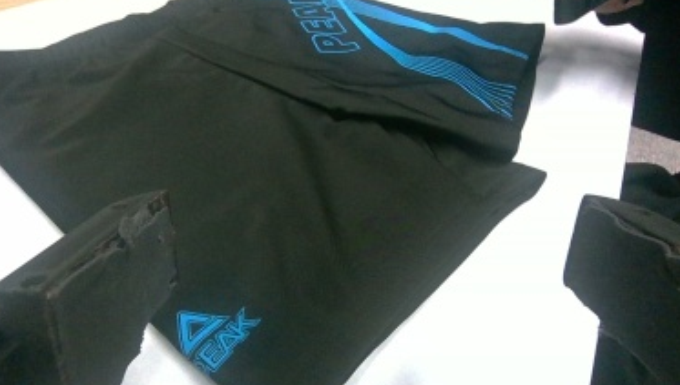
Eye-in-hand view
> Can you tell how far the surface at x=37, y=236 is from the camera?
0.187 m.
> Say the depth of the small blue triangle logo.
0.159 m.
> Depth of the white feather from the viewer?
White feather not visible.
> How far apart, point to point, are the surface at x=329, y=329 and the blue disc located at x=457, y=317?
Not visible.
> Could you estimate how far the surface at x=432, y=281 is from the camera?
0.192 m.
